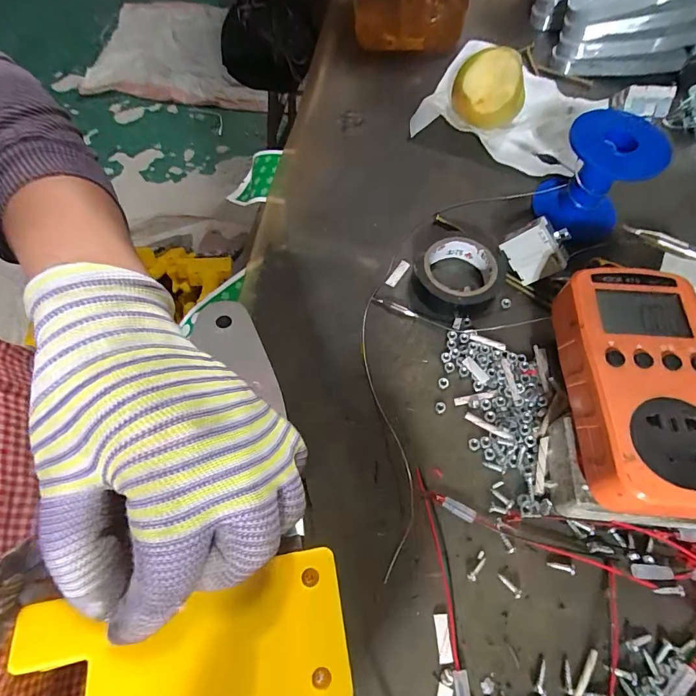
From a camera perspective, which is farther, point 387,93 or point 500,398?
point 387,93

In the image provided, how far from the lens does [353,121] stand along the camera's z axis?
375 millimetres

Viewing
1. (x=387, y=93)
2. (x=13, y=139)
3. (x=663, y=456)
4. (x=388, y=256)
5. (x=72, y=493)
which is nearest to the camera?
(x=72, y=493)

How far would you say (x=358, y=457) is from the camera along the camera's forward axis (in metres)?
0.249

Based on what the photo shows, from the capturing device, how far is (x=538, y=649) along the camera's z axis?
0.662 ft

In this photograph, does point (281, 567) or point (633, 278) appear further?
point (633, 278)

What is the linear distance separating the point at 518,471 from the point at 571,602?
70mm

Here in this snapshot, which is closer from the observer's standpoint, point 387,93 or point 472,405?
point 472,405

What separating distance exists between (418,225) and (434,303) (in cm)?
7.5

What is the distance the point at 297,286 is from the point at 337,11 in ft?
1.183

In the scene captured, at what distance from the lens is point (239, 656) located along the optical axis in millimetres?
162

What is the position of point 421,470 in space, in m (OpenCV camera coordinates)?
(0.045, 0.075, 0.242)

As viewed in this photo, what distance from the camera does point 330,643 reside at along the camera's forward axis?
6.62 inches

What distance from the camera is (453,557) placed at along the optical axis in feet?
0.727

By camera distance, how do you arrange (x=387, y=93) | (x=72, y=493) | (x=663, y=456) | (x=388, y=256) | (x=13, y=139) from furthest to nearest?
(x=387, y=93), (x=388, y=256), (x=13, y=139), (x=663, y=456), (x=72, y=493)

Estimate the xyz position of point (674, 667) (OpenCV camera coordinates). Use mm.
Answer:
(162, 159, 193)

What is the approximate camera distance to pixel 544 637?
204 millimetres

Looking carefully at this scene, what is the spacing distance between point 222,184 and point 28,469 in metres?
1.349

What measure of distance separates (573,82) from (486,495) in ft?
1.367

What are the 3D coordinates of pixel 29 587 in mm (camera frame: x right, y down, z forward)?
(-129, 98, 165)

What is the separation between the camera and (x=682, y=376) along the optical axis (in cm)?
19.4

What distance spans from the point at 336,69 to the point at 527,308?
306 millimetres

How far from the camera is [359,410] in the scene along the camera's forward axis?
0.260 m
